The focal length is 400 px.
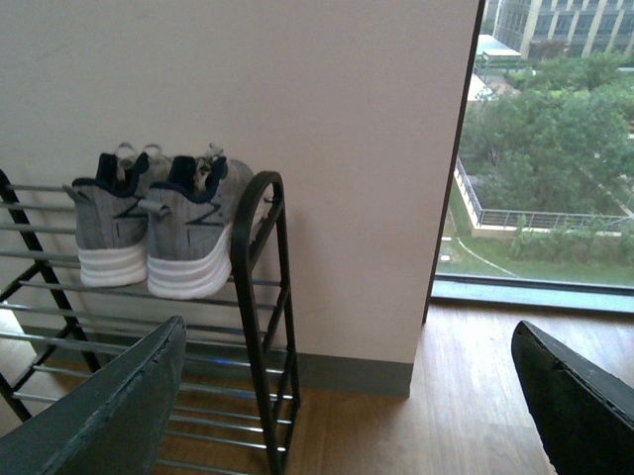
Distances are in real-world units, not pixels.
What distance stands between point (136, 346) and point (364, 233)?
1.793 ft

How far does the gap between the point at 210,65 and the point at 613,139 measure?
0.889m

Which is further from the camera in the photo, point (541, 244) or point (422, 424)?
point (541, 244)

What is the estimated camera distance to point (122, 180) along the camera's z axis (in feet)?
1.438

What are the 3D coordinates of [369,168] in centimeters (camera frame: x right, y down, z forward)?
(7.5, -10.4, 56.0)

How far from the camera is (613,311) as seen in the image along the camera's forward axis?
1.120 m

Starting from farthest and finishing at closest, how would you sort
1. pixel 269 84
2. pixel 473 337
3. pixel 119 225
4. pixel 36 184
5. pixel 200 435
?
pixel 473 337 → pixel 200 435 → pixel 36 184 → pixel 269 84 → pixel 119 225

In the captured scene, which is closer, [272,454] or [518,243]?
[272,454]

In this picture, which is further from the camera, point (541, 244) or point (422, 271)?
point (541, 244)

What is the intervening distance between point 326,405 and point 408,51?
73.6cm

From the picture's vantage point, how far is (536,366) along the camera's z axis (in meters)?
0.088

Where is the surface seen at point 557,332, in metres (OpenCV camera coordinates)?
(0.656, 0.249, 1.069)

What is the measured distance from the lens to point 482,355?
3.290ft

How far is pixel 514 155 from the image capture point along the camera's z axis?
0.933m

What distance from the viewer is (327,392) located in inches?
36.64

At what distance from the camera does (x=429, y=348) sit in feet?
3.384

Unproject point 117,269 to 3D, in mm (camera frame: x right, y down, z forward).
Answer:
(-214, 30, 421)

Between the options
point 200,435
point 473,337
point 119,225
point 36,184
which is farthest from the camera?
point 473,337

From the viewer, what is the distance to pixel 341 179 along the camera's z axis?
574mm

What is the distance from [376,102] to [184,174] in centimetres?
26.6

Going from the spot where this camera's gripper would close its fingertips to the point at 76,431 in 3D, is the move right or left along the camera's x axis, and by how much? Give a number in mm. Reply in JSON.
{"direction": "left", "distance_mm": 46}

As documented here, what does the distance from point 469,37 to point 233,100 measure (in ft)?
1.000

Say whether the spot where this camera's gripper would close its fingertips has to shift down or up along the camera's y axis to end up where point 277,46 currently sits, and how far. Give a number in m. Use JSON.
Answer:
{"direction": "up", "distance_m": 0.268}

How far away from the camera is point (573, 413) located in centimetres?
7.8

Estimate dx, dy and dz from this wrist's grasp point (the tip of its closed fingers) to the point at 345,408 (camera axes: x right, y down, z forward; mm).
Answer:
(55, 352, 784)

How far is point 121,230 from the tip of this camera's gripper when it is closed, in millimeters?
381

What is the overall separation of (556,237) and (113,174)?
3.502 ft
